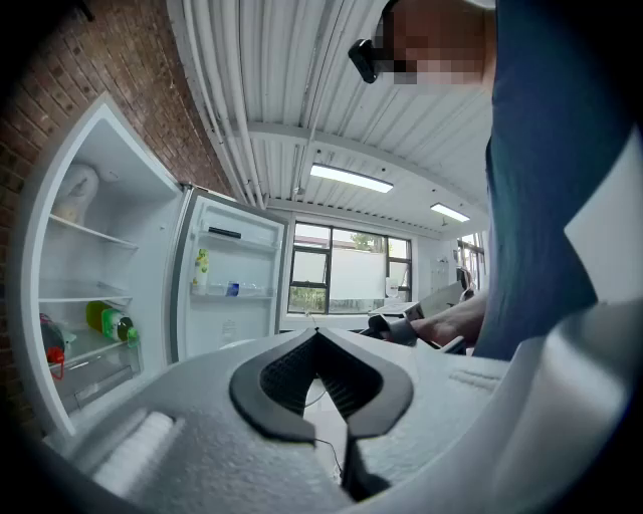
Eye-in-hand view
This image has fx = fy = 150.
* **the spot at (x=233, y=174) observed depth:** 1.84 m
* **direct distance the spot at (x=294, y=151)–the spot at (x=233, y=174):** 0.93 m
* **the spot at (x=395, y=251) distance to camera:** 3.80 m
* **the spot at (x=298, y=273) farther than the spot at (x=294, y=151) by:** 1.34 m
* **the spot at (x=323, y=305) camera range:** 3.26 m
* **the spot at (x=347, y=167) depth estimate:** 2.14 m
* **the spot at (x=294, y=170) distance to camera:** 2.29 m
